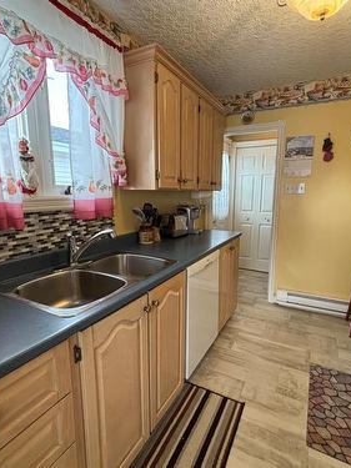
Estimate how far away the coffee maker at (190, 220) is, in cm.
235.0
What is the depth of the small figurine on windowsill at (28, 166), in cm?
121.4
